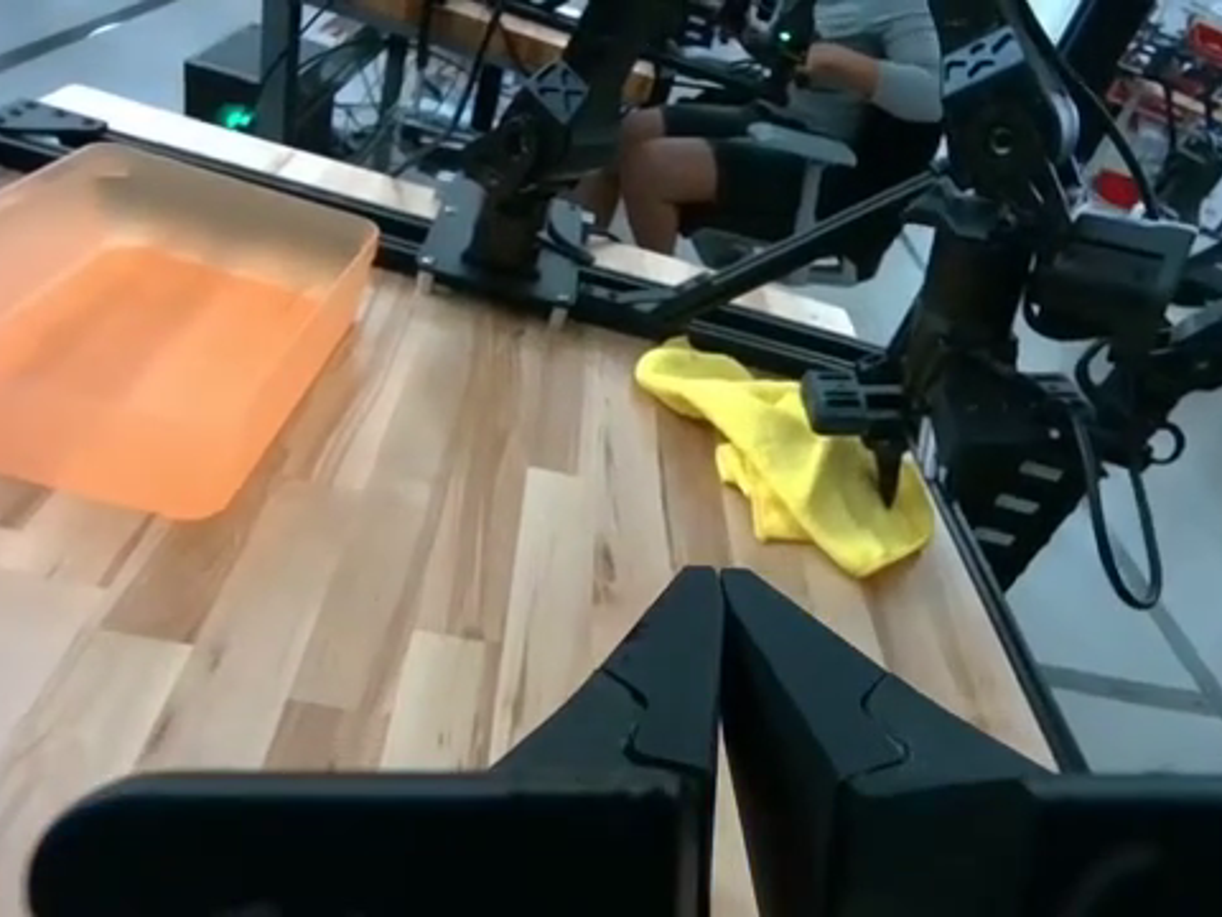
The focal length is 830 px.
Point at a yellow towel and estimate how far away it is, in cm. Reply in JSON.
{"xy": [805, 472], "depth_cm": 56.1}
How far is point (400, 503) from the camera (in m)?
0.462
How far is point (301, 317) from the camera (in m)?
0.573
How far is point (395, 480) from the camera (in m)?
0.475
